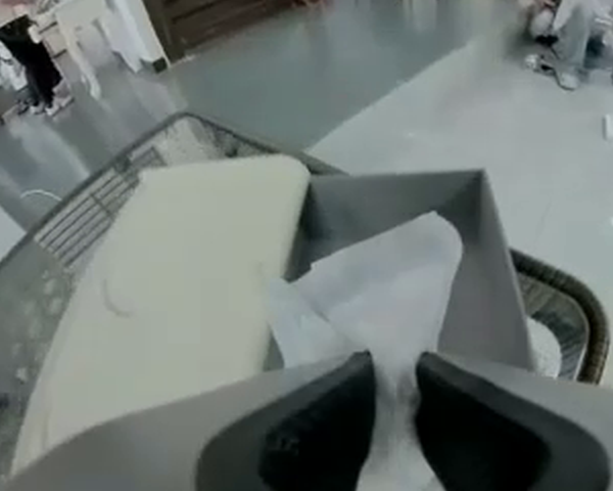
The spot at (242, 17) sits 2215 millimetres from the camera.
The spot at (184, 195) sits 212 millimetres from the camera.
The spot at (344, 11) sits 1951 millimetres from the camera.
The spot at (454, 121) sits 1278 millimetres from the camera.
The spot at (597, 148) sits 941 millimetres from the camera.
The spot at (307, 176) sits 202 millimetres from the camera.
